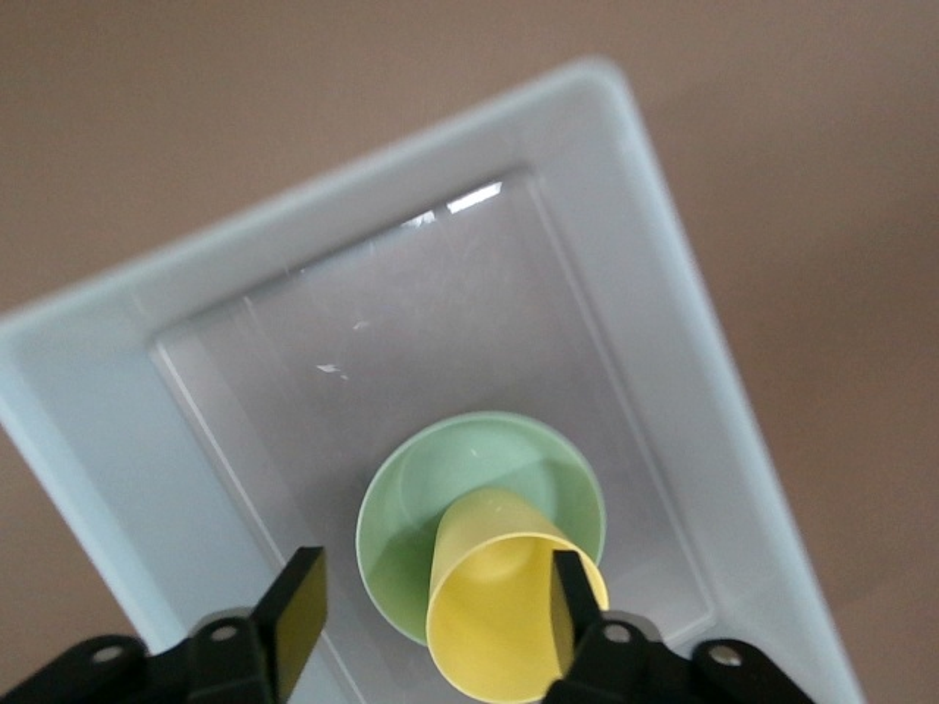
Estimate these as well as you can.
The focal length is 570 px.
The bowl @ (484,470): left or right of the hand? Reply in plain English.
Right for the bowl @ (484,470).
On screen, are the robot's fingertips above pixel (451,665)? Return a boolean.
True.
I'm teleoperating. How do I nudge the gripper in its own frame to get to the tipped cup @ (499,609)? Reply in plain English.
The gripper should go 2.3 centimeters to the right, 7.7 centimeters down and 11.8 centimeters forward.
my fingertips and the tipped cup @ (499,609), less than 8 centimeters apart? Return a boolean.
false
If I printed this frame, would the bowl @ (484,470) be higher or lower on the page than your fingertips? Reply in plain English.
In the frame, the bowl @ (484,470) appears higher than the fingertips.
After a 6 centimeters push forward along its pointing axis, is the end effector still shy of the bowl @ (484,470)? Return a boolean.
true
